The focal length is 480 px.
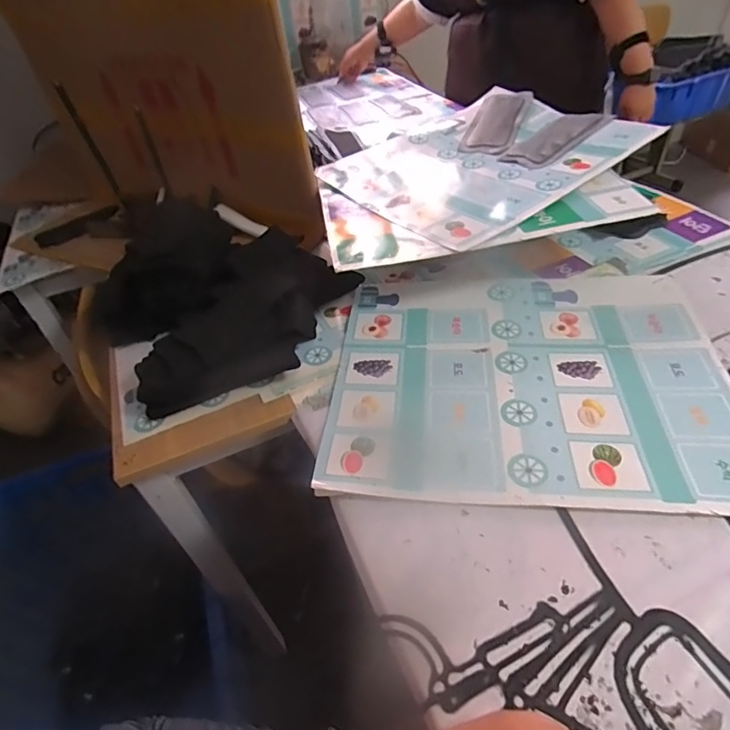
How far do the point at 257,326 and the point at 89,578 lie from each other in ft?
2.84

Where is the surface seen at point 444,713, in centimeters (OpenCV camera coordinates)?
(6.1, 26.7, 37.0)

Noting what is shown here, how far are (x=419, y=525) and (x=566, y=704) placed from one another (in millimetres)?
180

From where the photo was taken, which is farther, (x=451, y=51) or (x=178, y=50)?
(x=451, y=51)

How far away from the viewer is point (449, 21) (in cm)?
144.6

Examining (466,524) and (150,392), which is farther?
(150,392)

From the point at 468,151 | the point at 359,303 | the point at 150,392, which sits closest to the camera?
the point at 150,392

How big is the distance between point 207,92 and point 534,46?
2.910ft

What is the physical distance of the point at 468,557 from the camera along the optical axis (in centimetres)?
45.2

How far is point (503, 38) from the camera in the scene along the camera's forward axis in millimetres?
1224

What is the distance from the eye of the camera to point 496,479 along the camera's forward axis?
1.646 feet

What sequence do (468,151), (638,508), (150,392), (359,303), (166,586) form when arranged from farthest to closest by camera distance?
(166,586)
(468,151)
(359,303)
(150,392)
(638,508)

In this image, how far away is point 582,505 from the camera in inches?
18.71

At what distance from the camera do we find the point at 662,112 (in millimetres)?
2002

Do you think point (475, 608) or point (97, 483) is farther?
point (97, 483)

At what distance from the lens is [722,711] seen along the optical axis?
14.05 inches

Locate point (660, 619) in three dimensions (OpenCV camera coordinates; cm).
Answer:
(24.7, 21.3, 40.3)

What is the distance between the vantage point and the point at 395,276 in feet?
2.63

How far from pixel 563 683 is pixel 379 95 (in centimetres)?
161.6

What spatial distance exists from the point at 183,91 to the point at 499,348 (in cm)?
70.4

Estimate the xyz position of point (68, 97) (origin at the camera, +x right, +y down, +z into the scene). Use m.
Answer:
(-0.531, -0.479, 0.864)

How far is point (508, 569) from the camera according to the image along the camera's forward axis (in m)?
0.44

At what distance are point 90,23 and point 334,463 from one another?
824 millimetres
